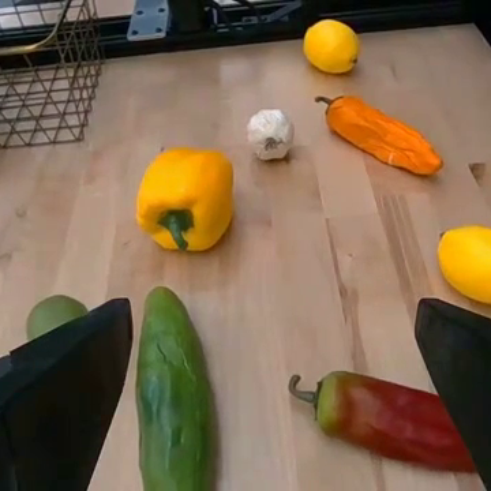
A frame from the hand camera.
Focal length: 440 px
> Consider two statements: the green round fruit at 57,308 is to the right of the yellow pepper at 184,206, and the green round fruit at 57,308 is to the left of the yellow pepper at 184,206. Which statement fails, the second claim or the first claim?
the first claim
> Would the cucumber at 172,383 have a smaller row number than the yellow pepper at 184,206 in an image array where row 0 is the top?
no
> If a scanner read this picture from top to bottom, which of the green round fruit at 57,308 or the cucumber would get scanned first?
the green round fruit
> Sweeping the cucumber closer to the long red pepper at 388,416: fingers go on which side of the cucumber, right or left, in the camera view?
left
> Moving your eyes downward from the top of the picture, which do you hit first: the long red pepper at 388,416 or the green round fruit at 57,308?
the green round fruit
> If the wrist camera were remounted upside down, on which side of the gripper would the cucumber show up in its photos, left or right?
right
